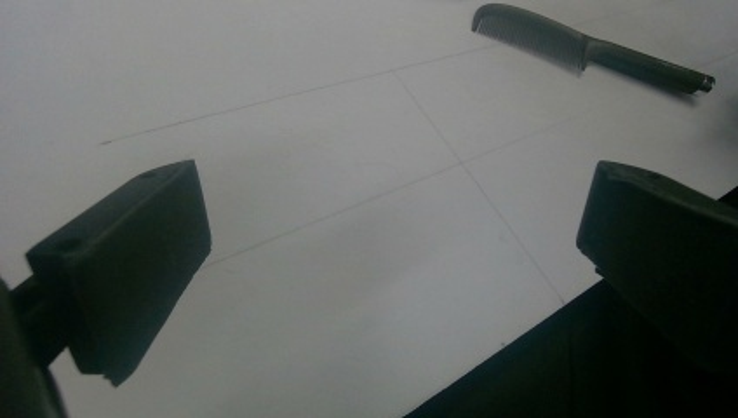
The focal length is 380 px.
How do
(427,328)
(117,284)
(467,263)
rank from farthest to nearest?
1. (467,263)
2. (427,328)
3. (117,284)

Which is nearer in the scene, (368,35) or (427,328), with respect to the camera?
(427,328)

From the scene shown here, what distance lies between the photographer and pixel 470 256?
0.22 meters

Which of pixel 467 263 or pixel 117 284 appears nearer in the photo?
pixel 117 284

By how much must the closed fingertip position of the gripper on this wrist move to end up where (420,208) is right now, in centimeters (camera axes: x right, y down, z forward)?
(2.7, 0.4, 12.4)

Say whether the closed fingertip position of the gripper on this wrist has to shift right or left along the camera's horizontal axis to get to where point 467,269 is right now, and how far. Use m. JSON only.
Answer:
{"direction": "right", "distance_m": 0.052}

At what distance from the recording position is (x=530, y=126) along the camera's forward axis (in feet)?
0.94

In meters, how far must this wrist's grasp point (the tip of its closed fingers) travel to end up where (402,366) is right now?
0.11

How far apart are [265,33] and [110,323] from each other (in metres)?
0.27

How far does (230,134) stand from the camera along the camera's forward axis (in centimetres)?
23.0

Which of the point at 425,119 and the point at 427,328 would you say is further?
the point at 425,119

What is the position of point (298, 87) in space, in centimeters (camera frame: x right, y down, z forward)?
(-4.9, -8.3, 25.9)

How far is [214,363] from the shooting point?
0.17 m

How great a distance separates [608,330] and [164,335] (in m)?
0.24

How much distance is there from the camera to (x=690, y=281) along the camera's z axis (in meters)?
0.07

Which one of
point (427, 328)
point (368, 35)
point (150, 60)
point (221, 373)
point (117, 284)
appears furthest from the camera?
point (368, 35)

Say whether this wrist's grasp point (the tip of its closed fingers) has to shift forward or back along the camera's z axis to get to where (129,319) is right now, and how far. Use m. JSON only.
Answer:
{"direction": "back", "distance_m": 0.044}

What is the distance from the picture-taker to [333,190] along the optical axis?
8.88 inches

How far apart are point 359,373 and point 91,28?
0.28m

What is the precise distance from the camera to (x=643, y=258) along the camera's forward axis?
74mm

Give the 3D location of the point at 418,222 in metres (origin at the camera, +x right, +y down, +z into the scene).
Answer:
(0.030, 0.008, 0.227)

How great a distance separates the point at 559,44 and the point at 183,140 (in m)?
0.32

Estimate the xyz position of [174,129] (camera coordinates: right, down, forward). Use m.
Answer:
(-0.116, -0.048, 0.224)

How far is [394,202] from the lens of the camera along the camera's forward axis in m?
0.23

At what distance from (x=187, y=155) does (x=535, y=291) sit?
217 mm

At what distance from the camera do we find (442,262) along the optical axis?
217 mm

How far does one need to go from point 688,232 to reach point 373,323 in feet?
0.48
